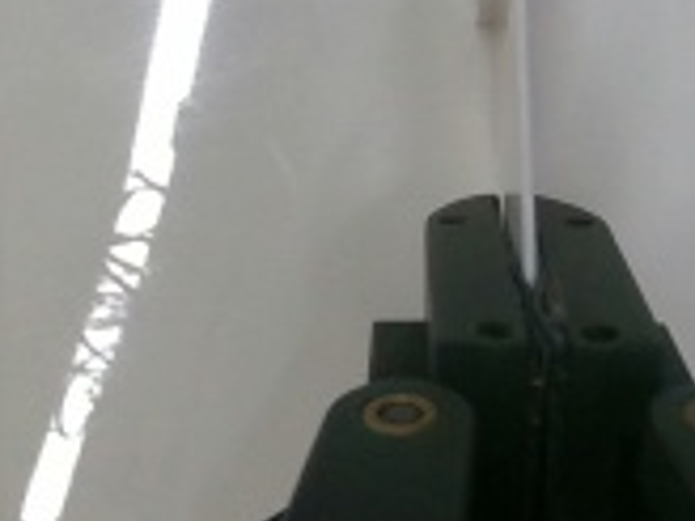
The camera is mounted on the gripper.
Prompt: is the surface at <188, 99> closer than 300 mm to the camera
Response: Yes

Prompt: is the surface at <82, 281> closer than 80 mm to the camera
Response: No

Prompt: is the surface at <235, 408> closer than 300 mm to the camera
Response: Yes

